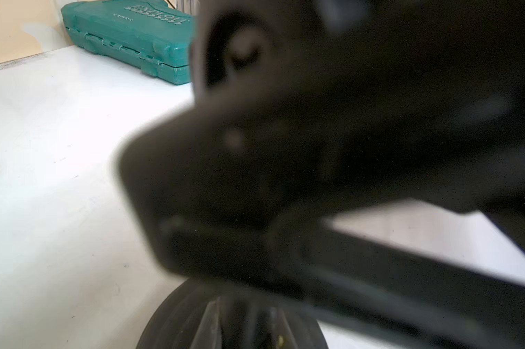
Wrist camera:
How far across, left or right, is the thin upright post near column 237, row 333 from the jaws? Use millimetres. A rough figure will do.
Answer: 2 mm to the left.
